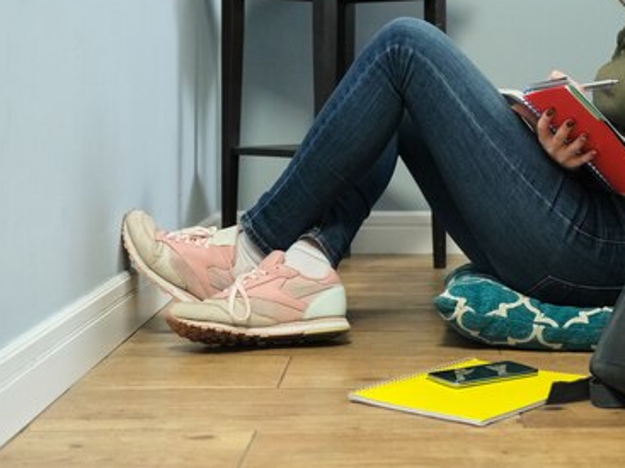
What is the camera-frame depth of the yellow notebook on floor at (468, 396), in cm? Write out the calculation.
Edges: (349, 398), (581, 375)
Physical span parallel to the image plane ≈ 28.7 cm
Span in the image = √((581 − 349)² + (398 − 375)²) = 233 px
Focal length ≈ 1190 px
Depth = focal length × physical span ÷ span in the image = 1190 × 28.7 ÷ 233 = 146.6 cm
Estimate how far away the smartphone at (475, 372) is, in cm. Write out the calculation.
Edges: (432, 380), (532, 367)
Physical span parallel to the image plane ≈ 13.2 cm
Span in the image = √((532 − 432)² + (380 − 367)²) = 101 px
Depth = focal length × physical span ÷ span in the image = 1190 × 13.2 ÷ 101 = 155.5 cm
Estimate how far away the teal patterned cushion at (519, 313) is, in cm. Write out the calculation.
Edges: (435, 297), (597, 343)
Physical span parallel to the image plane ≈ 24.7 cm
Span in the image = √((597 − 435)² + (343 − 297)²) = 168 px
Depth = focal length × physical span ÷ span in the image = 1190 × 24.7 ÷ 168 = 175.0 cm
